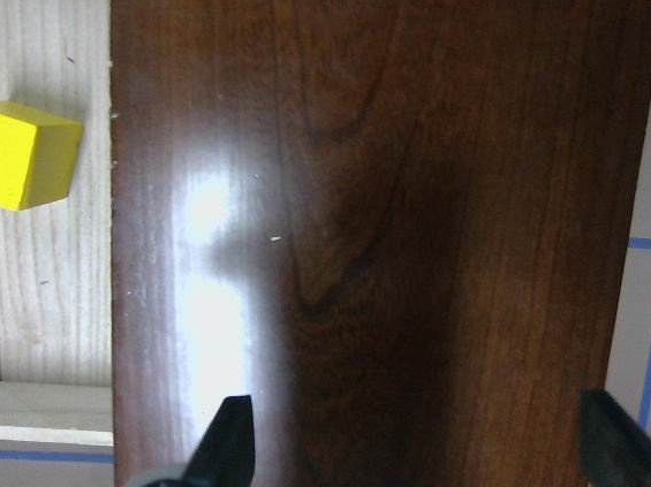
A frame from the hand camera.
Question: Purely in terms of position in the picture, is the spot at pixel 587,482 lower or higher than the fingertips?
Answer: lower

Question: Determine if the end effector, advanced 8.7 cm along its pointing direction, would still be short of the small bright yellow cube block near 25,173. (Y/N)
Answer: Y

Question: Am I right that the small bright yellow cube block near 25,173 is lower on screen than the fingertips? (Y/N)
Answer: N

